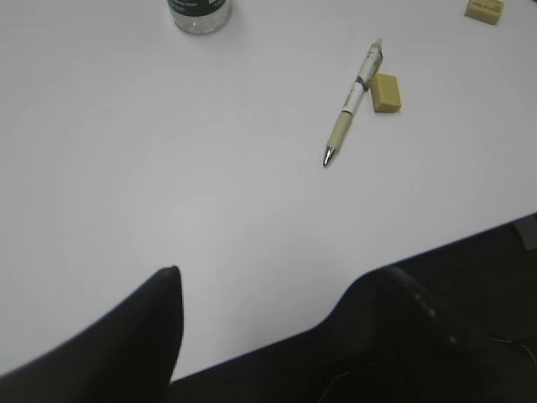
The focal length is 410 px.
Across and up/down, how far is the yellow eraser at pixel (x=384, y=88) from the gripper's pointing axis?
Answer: Right: 0.098m and up: 0.025m.
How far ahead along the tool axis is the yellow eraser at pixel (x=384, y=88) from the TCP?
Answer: Approx. 0.275m.
